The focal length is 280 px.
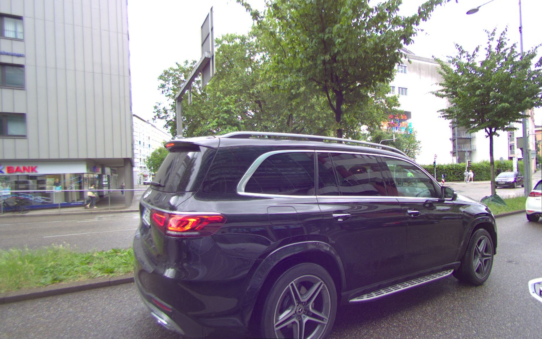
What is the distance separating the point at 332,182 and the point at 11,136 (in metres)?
23.3

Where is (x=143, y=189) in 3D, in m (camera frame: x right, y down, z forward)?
(-1.21, 0.16, 2.59)

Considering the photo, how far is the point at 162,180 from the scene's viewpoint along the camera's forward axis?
7.48 feet

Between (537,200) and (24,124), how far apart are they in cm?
2711

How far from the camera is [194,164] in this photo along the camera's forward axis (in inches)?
85.8

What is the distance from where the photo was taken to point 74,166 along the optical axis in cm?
1985

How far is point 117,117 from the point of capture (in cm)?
2071

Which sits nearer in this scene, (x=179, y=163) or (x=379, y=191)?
(x=179, y=163)

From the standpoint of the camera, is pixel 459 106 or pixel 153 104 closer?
pixel 459 106

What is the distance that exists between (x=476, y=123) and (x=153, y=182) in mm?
13695

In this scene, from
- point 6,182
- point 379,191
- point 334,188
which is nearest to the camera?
point 334,188

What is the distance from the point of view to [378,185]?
2971mm

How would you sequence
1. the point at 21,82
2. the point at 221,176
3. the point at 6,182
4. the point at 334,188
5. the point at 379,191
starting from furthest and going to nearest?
the point at 21,82
the point at 6,182
the point at 379,191
the point at 334,188
the point at 221,176

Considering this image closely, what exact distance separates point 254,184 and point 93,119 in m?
22.2

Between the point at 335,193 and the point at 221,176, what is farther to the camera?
the point at 335,193

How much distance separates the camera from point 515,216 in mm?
9335

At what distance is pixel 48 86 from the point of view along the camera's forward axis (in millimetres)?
18854

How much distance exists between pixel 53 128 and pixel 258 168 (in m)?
22.4

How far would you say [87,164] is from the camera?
21.0 m

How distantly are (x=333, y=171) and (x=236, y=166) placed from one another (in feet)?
3.08

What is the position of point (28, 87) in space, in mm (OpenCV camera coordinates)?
(-16204, -5309, 18384)

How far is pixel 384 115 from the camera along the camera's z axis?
33524mm

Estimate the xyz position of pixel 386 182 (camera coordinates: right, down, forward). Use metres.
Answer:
(1.22, 0.12, 3.00)
